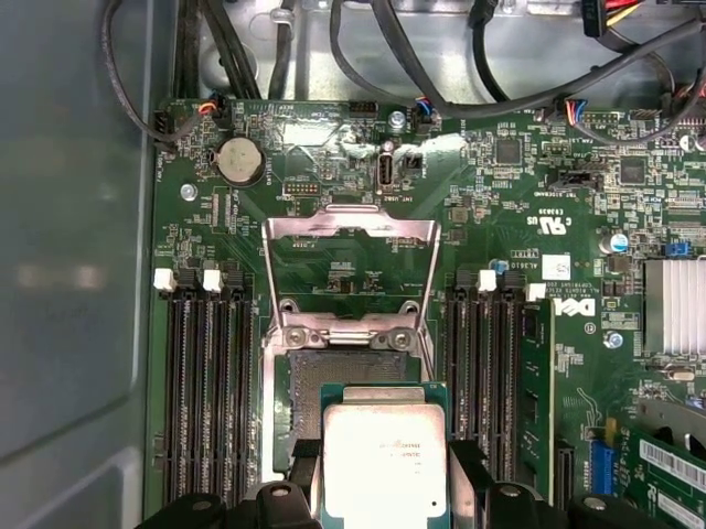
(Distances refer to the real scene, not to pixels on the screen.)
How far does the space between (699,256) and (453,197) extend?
113 mm

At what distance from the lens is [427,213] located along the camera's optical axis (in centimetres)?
19.9

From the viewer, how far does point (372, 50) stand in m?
0.215

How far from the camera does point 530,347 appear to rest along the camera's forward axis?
18.2 centimetres

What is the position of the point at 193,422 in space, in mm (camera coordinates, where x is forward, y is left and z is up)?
(193, 70, -67)

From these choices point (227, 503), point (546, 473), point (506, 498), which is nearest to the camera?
point (506, 498)

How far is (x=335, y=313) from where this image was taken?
19.7 cm

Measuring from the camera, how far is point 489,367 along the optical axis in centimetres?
19.3

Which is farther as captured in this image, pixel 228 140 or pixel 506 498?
pixel 228 140

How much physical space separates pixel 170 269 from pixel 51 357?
2.69 inches

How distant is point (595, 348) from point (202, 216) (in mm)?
188

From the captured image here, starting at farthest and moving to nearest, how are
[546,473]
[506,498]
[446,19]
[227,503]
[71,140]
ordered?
1. [446,19]
2. [227,503]
3. [546,473]
4. [71,140]
5. [506,498]

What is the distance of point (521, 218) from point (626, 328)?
0.228 feet

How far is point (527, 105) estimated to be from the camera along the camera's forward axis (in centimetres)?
19.4

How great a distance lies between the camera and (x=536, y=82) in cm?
21.5

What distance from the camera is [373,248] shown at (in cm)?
19.8

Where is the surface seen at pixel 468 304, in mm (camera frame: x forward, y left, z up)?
(193, -51, -15)

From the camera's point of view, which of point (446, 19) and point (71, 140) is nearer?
point (71, 140)

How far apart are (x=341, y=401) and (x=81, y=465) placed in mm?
95

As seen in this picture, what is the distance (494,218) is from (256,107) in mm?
120

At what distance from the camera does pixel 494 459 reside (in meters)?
0.193

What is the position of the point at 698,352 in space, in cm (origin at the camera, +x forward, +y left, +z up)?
(18.7, -15.0, -3.5)

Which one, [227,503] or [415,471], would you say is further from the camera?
[227,503]
